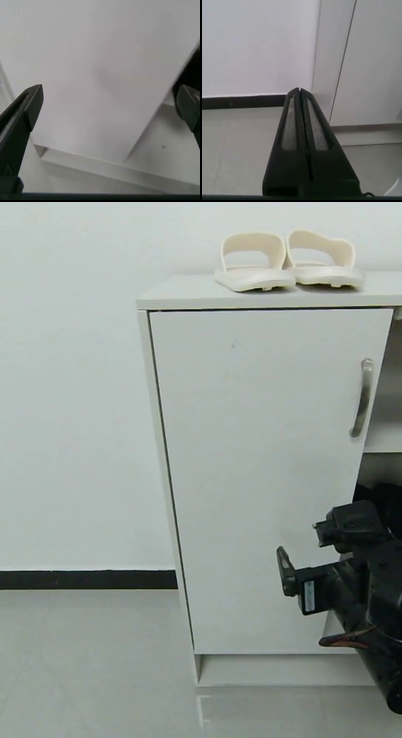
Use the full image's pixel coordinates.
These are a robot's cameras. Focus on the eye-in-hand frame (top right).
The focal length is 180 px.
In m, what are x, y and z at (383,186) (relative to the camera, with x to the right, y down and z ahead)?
(0.242, 0.259, 0.563)

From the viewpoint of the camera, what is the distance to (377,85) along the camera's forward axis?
0.48 metres

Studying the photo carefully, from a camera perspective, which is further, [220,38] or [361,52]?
[220,38]

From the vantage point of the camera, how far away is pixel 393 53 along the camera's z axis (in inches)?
16.56

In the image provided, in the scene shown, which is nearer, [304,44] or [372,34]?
[372,34]

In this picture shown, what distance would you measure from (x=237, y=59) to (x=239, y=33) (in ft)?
0.29

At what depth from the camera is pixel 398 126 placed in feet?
2.30

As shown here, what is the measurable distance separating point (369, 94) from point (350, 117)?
0.292 feet

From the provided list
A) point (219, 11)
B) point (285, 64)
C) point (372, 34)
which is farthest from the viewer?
point (285, 64)

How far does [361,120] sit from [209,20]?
0.54 metres

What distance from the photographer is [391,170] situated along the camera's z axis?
605 millimetres

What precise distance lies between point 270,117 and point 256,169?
0.21 meters

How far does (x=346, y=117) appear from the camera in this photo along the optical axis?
535mm

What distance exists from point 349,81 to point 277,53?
0.922ft

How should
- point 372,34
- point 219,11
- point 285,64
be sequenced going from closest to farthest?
point 372,34, point 219,11, point 285,64

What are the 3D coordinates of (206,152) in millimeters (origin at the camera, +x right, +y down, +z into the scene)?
(-319, 176, 575)

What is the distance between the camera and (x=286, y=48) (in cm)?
60.7

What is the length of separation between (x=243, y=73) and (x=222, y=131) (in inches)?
8.87

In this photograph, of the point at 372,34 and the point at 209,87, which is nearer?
the point at 372,34

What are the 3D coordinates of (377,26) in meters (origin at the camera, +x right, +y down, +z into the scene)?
(0.147, -0.144, 0.372)

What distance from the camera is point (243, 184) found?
1.701 feet

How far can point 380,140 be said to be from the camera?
672mm

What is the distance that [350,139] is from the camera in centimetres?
64.7
